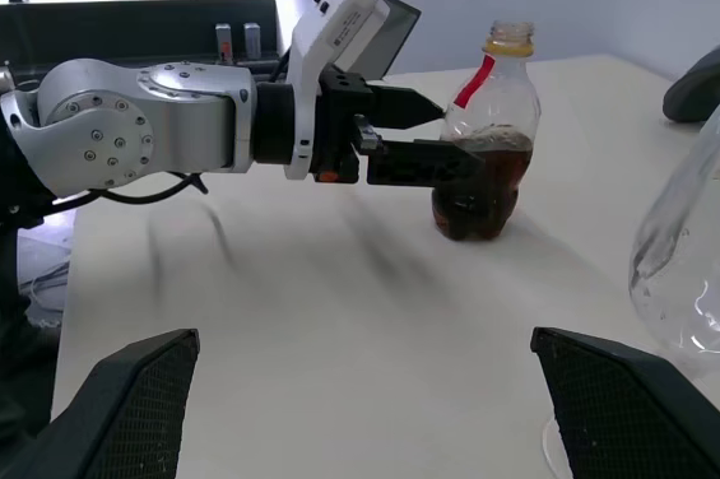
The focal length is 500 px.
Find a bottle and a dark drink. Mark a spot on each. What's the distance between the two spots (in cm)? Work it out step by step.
Bottle: pixel (493, 115), depth: about 33.0 cm
Dark drink: pixel (470, 208), depth: about 36.7 cm
Offset in the image plane: about 5.6 cm
Depth offset = 36.7 - 33.0 = 3.7 cm
Distance = sqrt(offset in the image plane^2 + depth offset^2) = sqrt(5.6^2 + 3.7^2) = 6.7 cm
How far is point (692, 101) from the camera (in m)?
0.533
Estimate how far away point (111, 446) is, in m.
0.063
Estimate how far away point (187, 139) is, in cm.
29.4
